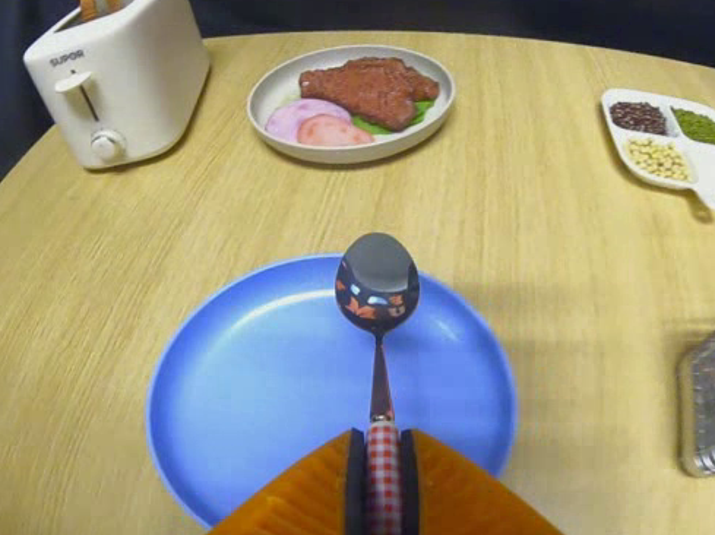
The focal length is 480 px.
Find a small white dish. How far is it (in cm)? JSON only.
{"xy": [277, 89], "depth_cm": 47.0}
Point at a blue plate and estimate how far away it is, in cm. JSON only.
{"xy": [263, 367], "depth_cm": 26.9}
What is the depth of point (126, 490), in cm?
21.1
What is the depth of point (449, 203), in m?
0.365
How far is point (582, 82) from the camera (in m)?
0.482
